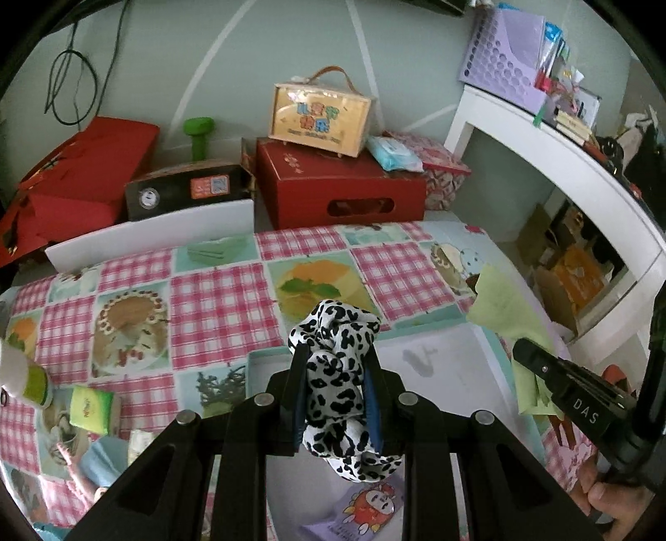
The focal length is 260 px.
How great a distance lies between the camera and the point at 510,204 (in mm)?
1101

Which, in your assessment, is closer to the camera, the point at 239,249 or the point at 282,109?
the point at 239,249

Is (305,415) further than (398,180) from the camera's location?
No

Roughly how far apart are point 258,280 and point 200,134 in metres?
0.408

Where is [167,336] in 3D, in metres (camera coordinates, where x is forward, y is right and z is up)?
(0.236, -0.181, -0.055)

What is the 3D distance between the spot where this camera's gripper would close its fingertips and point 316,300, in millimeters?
174

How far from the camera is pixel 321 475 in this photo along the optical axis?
180 mm

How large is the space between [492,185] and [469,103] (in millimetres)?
563

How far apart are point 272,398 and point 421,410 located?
5.0 cm

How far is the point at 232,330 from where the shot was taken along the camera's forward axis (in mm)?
258

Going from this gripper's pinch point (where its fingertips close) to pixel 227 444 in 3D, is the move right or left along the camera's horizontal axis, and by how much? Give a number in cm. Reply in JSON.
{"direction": "left", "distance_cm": 2.9}

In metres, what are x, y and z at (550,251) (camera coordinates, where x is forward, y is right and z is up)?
(1.120, 1.333, 0.214)

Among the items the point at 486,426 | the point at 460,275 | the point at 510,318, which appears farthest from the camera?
the point at 460,275

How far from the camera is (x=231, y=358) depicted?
0.782 feet

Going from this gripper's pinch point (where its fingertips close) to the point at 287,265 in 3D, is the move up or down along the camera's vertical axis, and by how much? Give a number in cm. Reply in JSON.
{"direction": "up", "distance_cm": 6.1}

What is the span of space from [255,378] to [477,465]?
0.211 metres

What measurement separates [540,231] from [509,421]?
4.964ft

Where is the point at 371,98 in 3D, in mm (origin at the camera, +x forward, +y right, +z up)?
(387, 74, 358)

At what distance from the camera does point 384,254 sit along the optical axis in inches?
14.67

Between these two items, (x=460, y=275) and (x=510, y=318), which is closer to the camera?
(x=510, y=318)

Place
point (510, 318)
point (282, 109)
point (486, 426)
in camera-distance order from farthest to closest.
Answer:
point (282, 109), point (510, 318), point (486, 426)

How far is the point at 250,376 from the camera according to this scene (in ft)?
0.692

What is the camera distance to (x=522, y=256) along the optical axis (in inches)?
52.18

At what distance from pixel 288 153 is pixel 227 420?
1.685ft

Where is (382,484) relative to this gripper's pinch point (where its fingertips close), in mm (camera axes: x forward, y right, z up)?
(35, 43, -133)

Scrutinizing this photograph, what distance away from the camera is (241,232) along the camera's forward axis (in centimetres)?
37.7

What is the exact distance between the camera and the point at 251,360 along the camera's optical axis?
0.218 metres
